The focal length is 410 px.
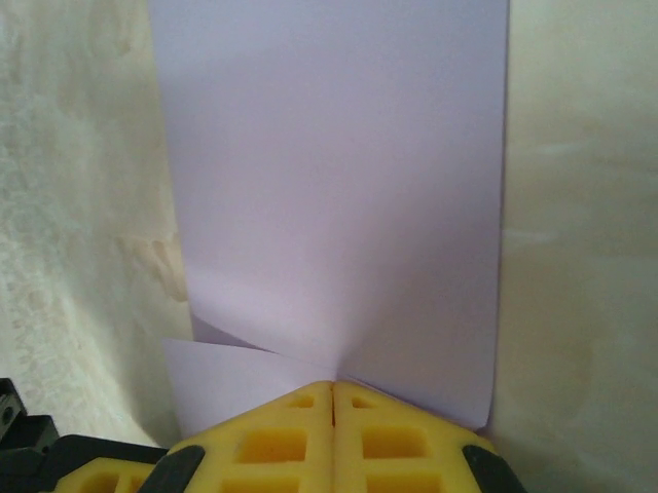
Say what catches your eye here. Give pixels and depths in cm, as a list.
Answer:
- paper (339,175): 8.3 cm

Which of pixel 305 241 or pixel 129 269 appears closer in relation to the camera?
pixel 305 241

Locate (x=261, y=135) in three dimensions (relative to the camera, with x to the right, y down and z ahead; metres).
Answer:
(-0.016, -0.028, 0.096)

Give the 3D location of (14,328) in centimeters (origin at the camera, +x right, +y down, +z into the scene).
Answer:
(-30.3, 7.4, 38.5)

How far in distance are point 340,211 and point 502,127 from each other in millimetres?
35

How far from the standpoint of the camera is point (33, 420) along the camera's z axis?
0.514 ft

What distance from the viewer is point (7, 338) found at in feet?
1.40

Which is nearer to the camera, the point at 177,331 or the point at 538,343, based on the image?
the point at 538,343

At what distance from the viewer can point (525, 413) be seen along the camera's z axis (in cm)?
6.5

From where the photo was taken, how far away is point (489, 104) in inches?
2.39

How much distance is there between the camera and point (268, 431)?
71 mm

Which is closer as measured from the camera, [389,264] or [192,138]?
[389,264]

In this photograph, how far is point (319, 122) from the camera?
3.30 inches

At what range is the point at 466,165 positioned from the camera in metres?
0.07

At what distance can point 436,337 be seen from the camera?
2.93 inches

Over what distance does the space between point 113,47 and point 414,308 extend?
13.9cm

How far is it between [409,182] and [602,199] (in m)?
0.03

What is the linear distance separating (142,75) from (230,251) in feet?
0.22
